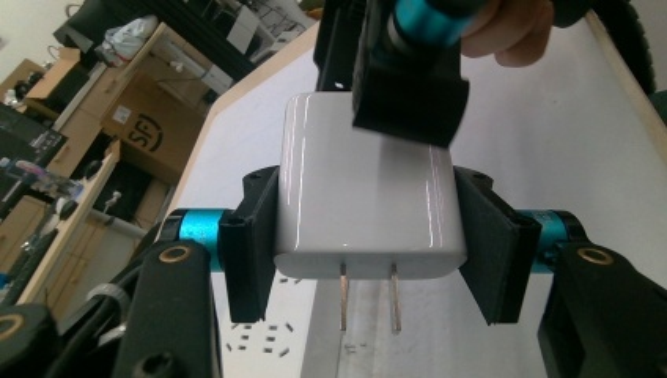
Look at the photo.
1. Quick one: the spot at column 191, row 191 or the spot at column 379, row 51, which is farther out from the camera? Answer in JSON.
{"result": "spot at column 191, row 191"}
2. Which of the spot at column 488, row 111 or the white USB charger @ column 362, row 181 is the shorter distance from the camera? Answer in JSON.
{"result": "white USB charger @ column 362, row 181"}
3. How far does the spot at column 532, row 185 lie from the point of view of this shot in meters? Answer in JSON.
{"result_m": 0.180}
4. What is the direct line distance between the white USB charger @ column 362, row 181 and the spot at column 614, row 260 in meters? Answer in JSON.
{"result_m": 0.056}
5. Which lies at a shorter distance from the camera: the spot at column 301, row 57 or the spot at column 22, row 205? Answer in JSON.
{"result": "spot at column 301, row 57"}
